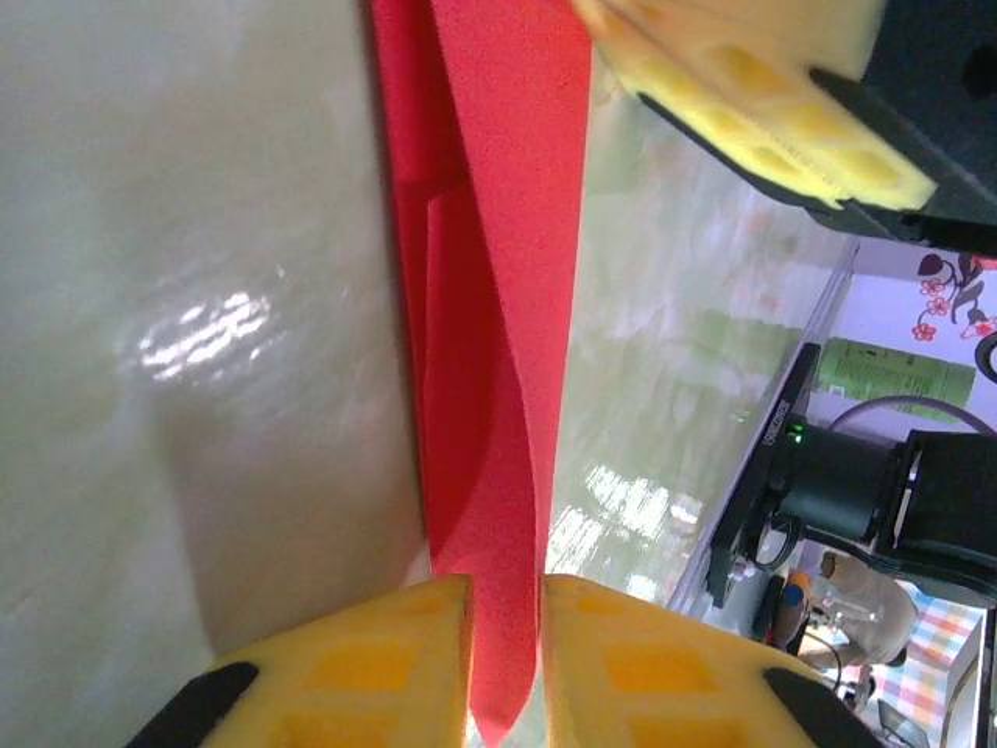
- Where is the red paper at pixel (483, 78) left-right relative to the gripper fingers, and how far? Give it in centimetres.
- left by 0.3 centimetres
- Which vertical way does the arm shift, in its camera's picture, to aim straight at the red paper?
- up
- Along the line the hand is pointing, how far ahead of the fingertips does the red paper lie? Give it in centimetres.
- about 1.0 centimetres
